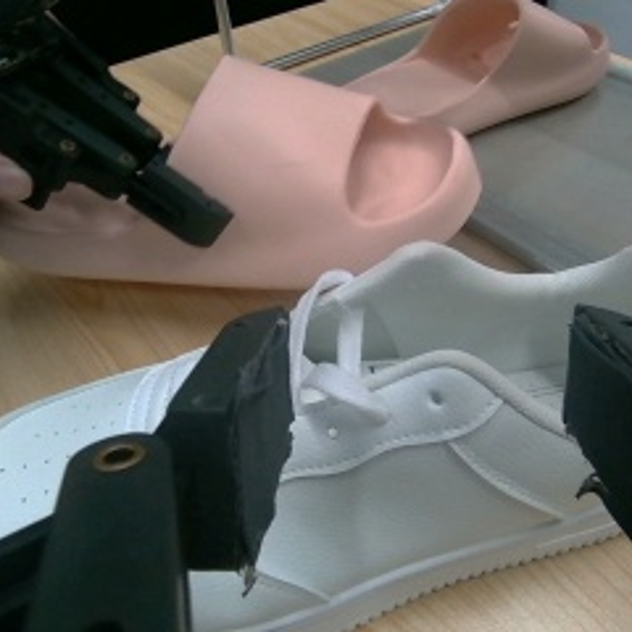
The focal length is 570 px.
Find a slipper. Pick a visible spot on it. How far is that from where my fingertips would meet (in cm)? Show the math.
Where the fingertips would meet: pixel (425, 348), depth ≈ 11.2 cm
Slipper: pixel (346, 180), depth ≈ 25.6 cm
Ahead = object depth - fingertip depth = 25.6 - 11.2 = 14.4 cm
Right of the fingertips ≈ -2.4 cm
Down from the fingertips ≈ -6.7 cm
Distance = √(ahead² + right² + down²) = √(14.4² + (-2.4)² + (-6.7)²) = 16.1 cm
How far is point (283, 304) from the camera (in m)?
0.318
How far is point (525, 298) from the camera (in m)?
0.214
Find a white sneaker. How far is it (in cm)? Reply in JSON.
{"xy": [438, 467], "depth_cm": 16.4}
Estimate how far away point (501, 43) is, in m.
0.470
